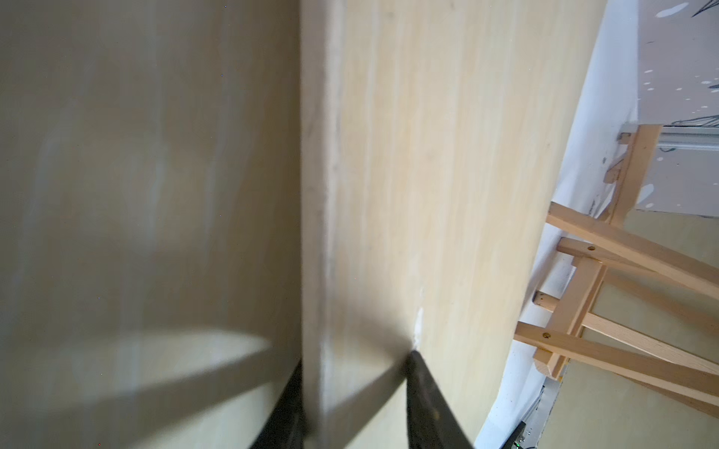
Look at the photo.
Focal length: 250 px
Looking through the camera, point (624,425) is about 15.6 inches away.
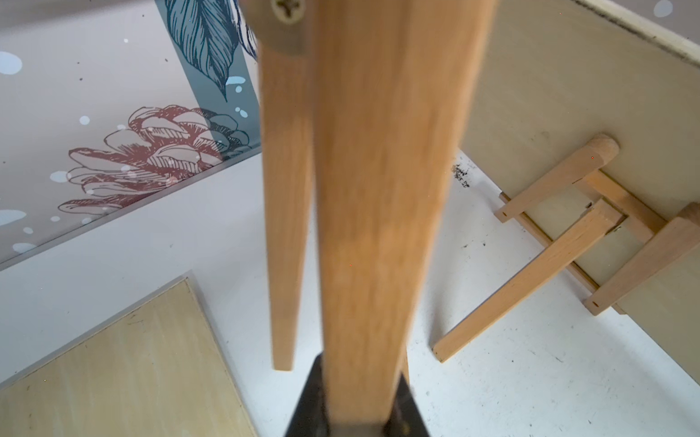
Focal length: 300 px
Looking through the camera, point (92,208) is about 17.7 inches away.
